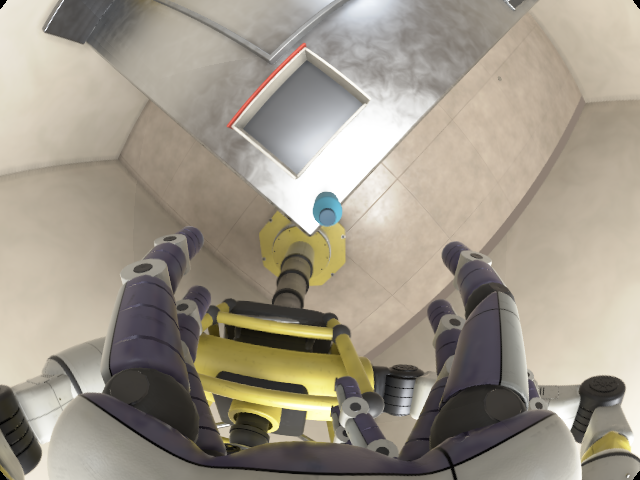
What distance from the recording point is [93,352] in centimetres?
27.7

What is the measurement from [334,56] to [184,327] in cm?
70.1

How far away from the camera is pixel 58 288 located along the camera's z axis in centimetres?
52.9

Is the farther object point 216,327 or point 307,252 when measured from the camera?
point 307,252

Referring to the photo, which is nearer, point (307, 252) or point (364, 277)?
point (307, 252)

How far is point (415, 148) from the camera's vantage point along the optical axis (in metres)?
1.376

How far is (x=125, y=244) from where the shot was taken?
1.015 meters

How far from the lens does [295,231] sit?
4.579ft

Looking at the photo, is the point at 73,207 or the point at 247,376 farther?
the point at 73,207

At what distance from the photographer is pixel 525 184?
1398 mm

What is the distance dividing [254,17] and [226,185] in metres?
1.129

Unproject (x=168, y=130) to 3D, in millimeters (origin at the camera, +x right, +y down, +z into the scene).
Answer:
(-1096, -792, 1349)

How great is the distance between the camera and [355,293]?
1.695 meters

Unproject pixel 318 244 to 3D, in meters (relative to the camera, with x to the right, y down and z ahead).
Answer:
(-0.009, 0.027, 1.417)

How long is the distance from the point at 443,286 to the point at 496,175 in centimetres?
96.1

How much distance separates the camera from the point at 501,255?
1454 mm

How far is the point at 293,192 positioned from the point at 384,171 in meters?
0.971

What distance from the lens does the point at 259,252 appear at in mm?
1613

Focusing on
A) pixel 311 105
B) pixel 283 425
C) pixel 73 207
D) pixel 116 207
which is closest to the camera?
pixel 283 425

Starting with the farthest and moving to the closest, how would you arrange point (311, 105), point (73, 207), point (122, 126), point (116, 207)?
point (122, 126) → point (116, 207) → point (73, 207) → point (311, 105)

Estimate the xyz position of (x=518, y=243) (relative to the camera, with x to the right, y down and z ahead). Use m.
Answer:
(1.499, 0.026, 1.356)

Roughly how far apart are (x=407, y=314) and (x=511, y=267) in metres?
0.897

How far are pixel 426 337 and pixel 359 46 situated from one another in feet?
6.013
